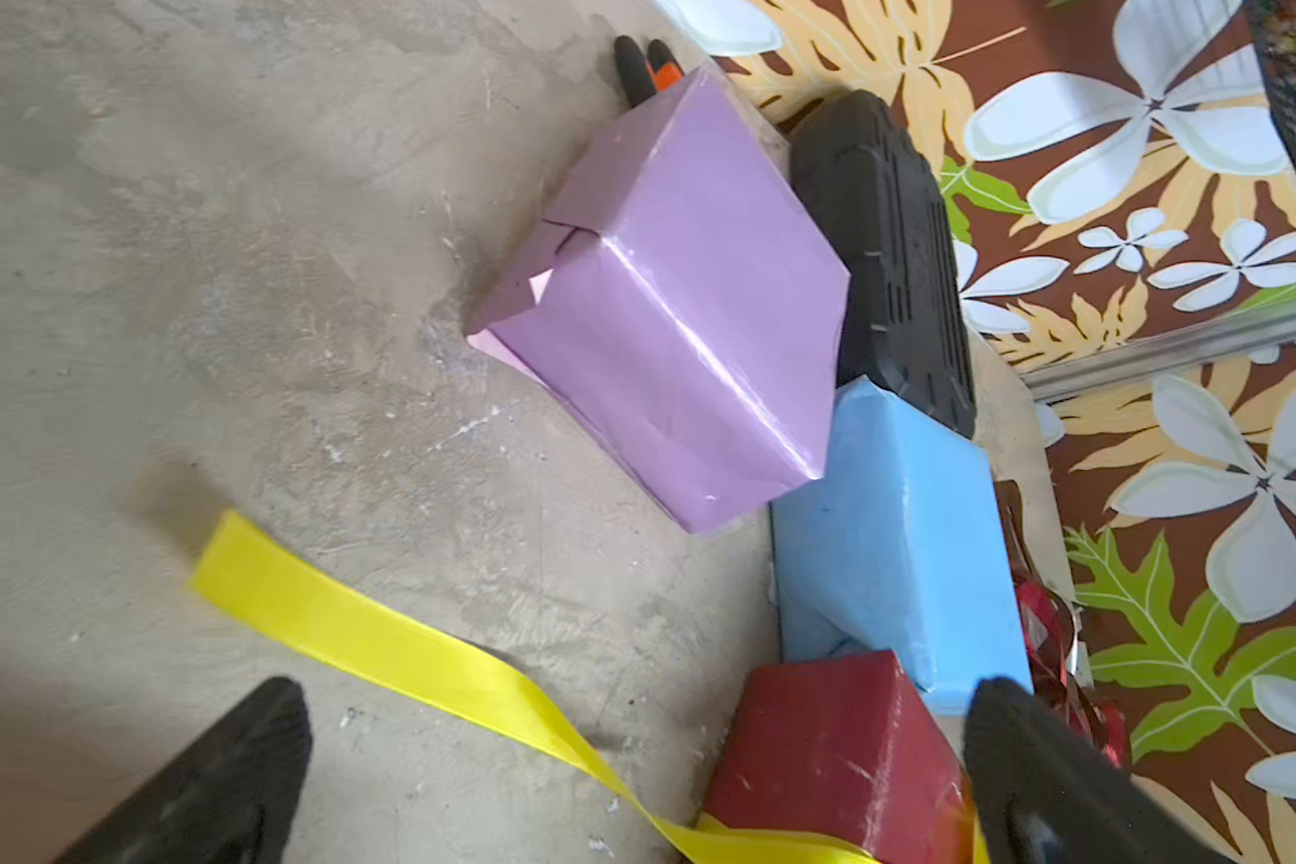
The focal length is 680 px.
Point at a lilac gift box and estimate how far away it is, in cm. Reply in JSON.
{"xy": [668, 298], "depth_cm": 23.5}
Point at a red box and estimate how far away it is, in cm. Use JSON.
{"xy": [836, 759], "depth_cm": 26.0}
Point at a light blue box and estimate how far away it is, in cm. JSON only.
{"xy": [889, 550], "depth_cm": 31.8}
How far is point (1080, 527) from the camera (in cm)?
81.2
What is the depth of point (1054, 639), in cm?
57.6
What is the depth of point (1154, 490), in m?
0.77
